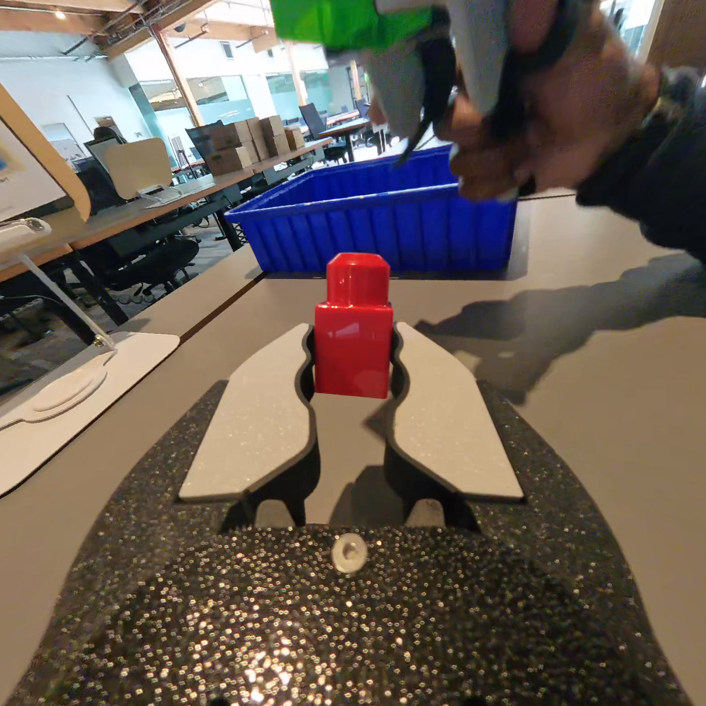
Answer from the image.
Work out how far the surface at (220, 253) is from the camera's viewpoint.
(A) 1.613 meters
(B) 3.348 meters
B

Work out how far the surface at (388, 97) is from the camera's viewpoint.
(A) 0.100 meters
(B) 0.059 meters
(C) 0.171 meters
C

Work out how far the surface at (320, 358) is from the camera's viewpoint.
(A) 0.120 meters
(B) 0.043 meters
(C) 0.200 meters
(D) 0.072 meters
A

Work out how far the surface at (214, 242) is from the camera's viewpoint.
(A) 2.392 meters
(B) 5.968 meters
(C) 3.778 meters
C

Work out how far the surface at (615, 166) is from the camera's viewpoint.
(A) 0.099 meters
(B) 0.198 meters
B

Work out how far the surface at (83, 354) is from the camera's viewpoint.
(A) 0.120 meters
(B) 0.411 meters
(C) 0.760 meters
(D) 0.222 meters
B

